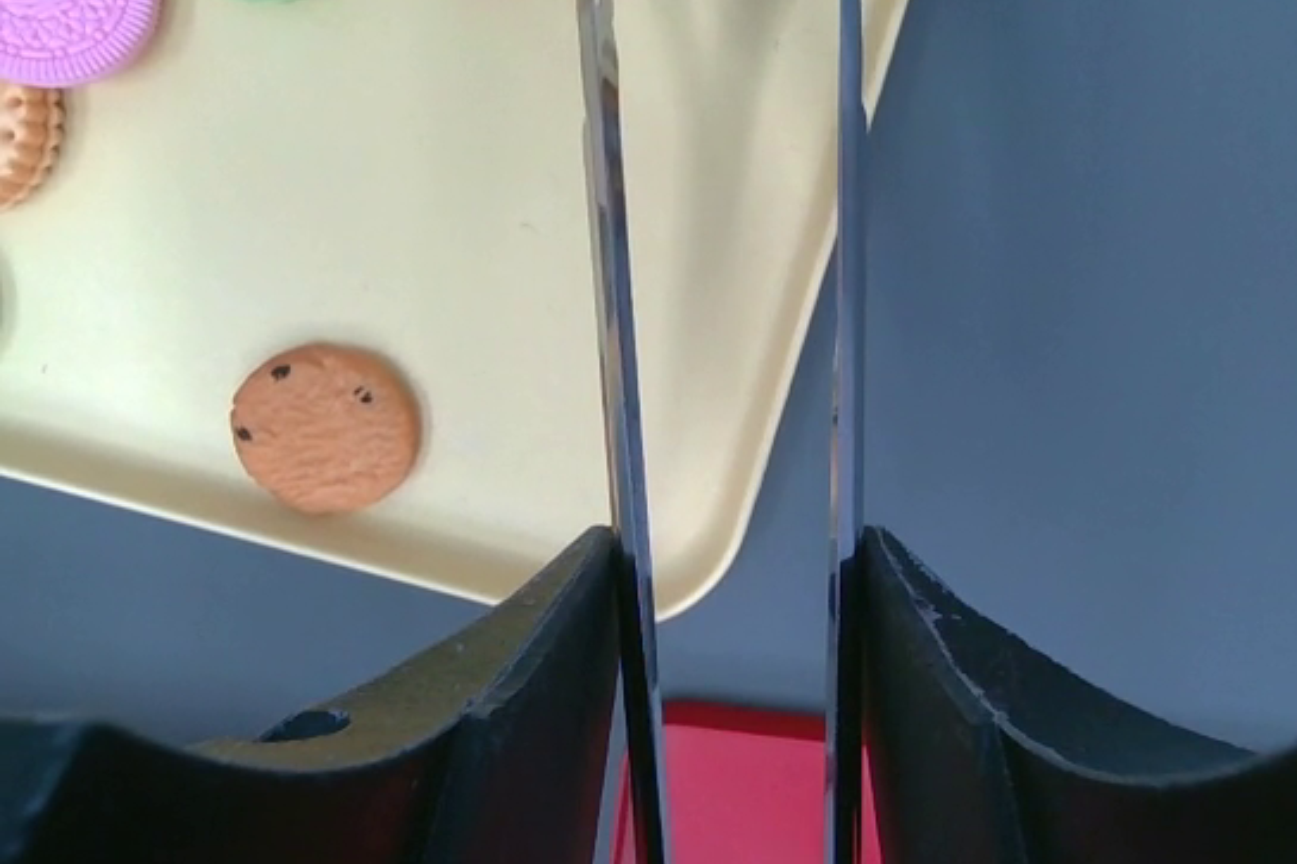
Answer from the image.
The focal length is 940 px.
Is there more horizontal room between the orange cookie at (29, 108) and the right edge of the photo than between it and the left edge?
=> Yes
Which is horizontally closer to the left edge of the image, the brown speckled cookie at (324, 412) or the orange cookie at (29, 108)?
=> The orange cookie
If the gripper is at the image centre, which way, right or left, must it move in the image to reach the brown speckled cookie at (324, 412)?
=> Left
